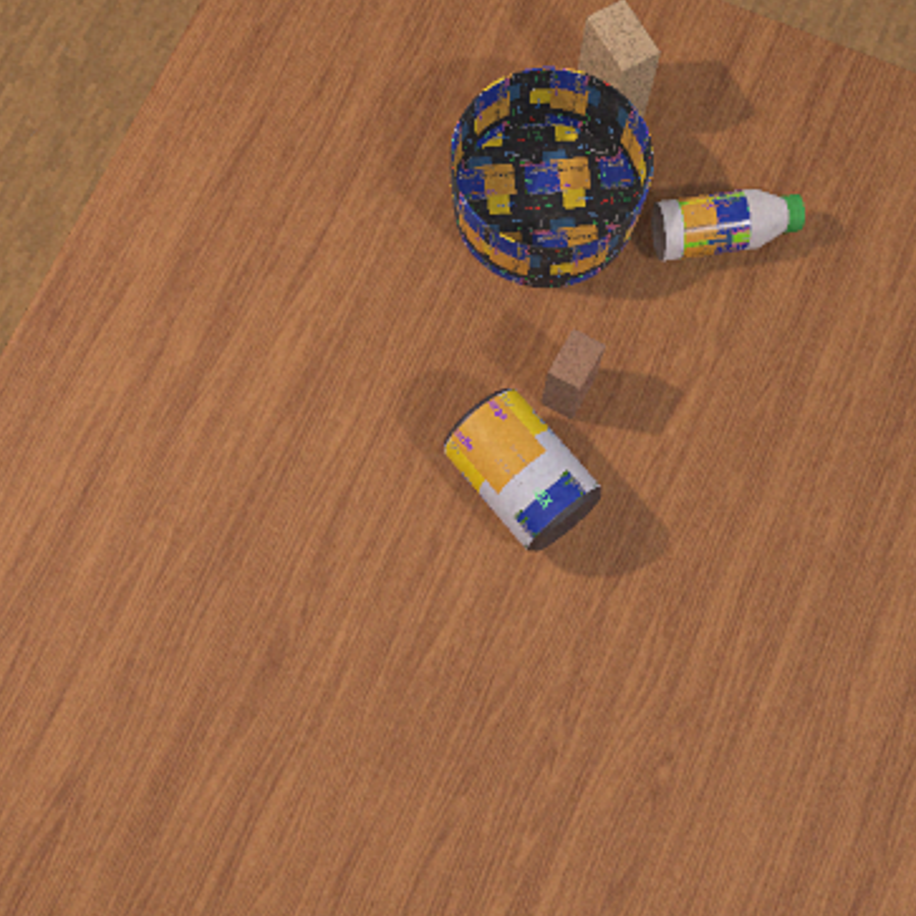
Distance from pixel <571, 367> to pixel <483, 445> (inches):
4 inches
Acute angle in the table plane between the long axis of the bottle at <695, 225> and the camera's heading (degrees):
80°
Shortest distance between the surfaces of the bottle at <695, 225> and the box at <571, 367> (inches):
4 inches
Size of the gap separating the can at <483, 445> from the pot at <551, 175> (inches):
4 inches
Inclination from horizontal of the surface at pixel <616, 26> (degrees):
0°
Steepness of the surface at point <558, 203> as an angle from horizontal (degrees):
0°
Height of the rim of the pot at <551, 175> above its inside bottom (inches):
3 inches
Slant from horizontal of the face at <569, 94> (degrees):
88°
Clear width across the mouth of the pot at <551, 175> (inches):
6 inches
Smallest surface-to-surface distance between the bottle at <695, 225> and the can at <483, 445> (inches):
7 inches
